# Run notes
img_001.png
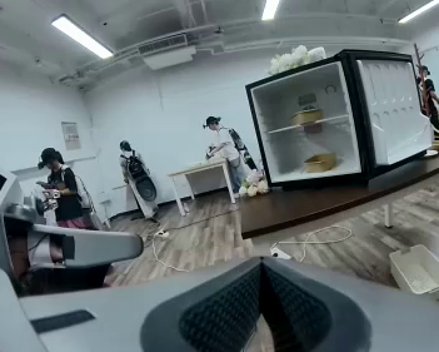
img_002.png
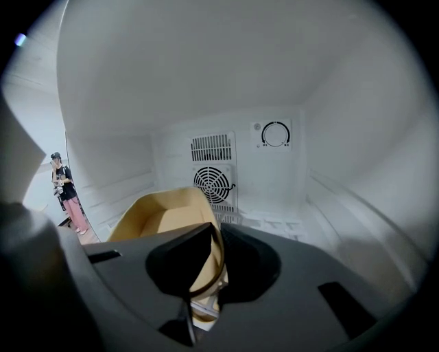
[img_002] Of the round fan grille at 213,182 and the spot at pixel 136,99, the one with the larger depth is the round fan grille at 213,182.
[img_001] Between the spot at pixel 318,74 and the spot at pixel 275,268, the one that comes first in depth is the spot at pixel 275,268.
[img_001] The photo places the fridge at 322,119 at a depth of 656 millimetres.
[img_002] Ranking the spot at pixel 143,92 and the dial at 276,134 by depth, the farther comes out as the dial at 276,134.
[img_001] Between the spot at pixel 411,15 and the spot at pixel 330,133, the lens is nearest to the spot at pixel 330,133.
